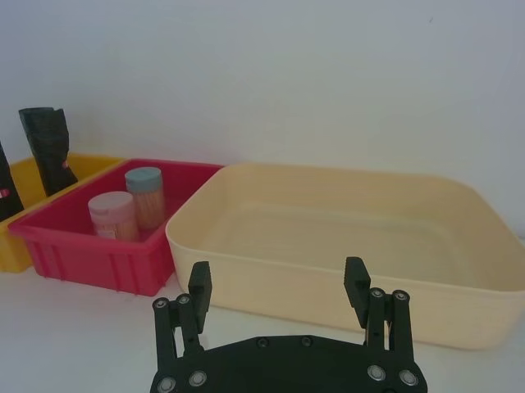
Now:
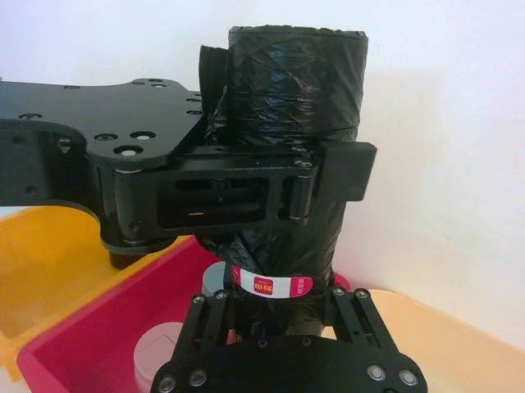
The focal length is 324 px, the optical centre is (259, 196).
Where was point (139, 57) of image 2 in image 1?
[46, 58]
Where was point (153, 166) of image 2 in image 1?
moved
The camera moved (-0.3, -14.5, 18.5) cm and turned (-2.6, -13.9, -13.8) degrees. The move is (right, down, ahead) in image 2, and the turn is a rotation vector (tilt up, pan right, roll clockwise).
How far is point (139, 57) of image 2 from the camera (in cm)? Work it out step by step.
Match in image 1: (46, 58)
Lens distortion: small
Without the rotation = (46, 58) rotated by (2.6, 13.9, 13.8) degrees = (176, 22)
Shift in x = 176 - 139 = 37 px
Pixels from centre = 176 - 259 = -83 px
Depth = (focal length × move right - pixels from centre × move ahead) / shift = (324 × (-0.3) - (-83) × 18.5) / 37 = (-97.2 - (-1535.5)) / 37 = 1438.3 / 37 = 38.9 cm
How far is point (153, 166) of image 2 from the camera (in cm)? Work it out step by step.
Match in image 1: it moved, so can't triangulate
Depth ≈ 9.0 cm
